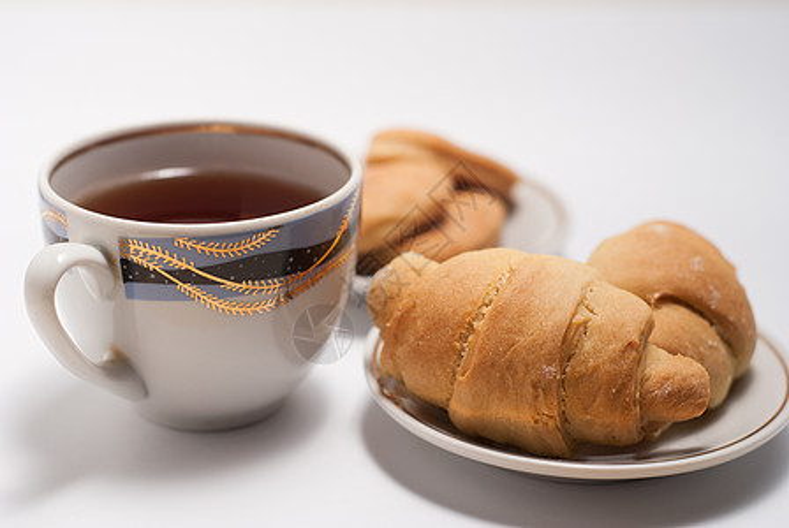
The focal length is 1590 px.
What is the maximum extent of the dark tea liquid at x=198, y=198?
Probably 0.075 meters.
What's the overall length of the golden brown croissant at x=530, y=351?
close to 0.098 meters
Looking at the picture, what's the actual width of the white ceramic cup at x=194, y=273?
Maybe 0.088 meters.
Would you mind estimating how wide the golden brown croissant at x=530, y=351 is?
I'd put it at 0.053 meters.
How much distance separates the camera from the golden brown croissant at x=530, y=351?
Close to 0.437 meters.
